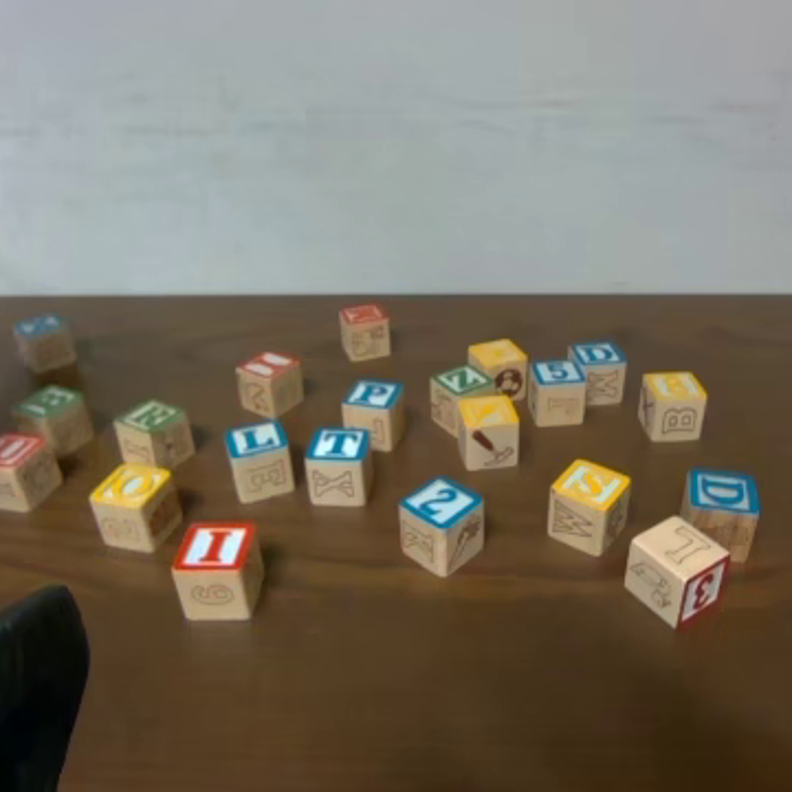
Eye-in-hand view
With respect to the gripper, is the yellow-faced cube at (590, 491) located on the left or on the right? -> Right
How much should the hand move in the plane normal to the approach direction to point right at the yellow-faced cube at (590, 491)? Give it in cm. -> Right: 7.1 cm; down: 11.5 cm
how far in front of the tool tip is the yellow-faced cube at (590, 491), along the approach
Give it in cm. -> 22.1 cm
